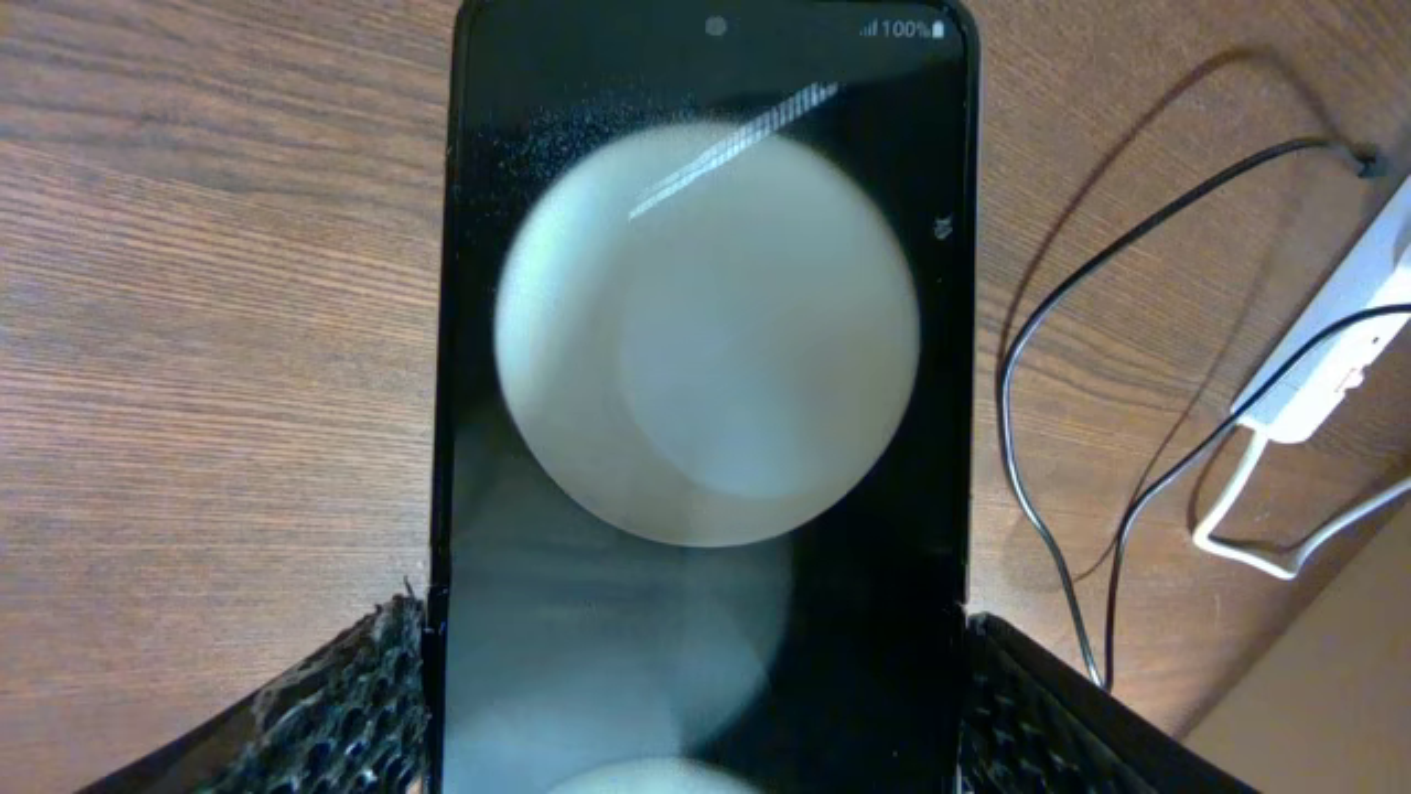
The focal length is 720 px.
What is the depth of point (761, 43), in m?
0.081
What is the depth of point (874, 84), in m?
0.085
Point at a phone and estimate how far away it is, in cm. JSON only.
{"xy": [708, 353], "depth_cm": 8.6}
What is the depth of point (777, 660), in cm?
9.5
